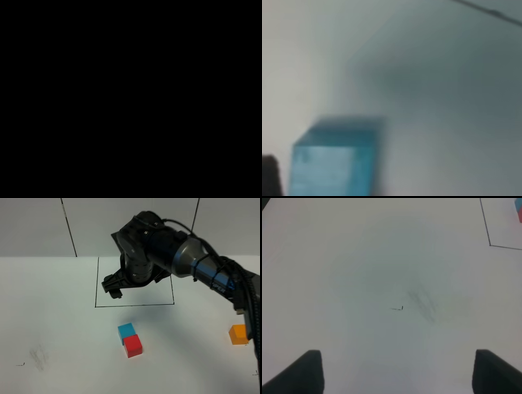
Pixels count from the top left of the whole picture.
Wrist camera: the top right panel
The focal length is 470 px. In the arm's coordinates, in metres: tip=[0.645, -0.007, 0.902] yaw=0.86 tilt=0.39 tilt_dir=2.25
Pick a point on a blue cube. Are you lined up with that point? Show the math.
Blue cube: at (334, 175)
Spot straight below the gripper: (430, 104)
Error right in the picture ≈ -0.049 m
Error up in the picture ≈ -0.030 m
Picture right, in the arm's axes = (cos(yaw), sin(yaw)) = (cos(0.86), sin(0.86)) = (0.652, 0.758)
Picture up, in the arm's axes = (-sin(yaw), cos(yaw)) = (-0.758, 0.652)
Move = error right * picture right + error up * picture up = -0.049 * (0.652, 0.758) + (-0.030) * (-0.758, 0.652) = (-0.009, -0.057) m
Target = tip + move = (0.645, -0.007) + (-0.009, -0.057) = (0.636, -0.064) m
Distance to move = sqrt((-0.009)^2 + (-0.057)^2) = 0.058 m
Lined up (within 0.02 m)? 0.058 >= 0.02, so no
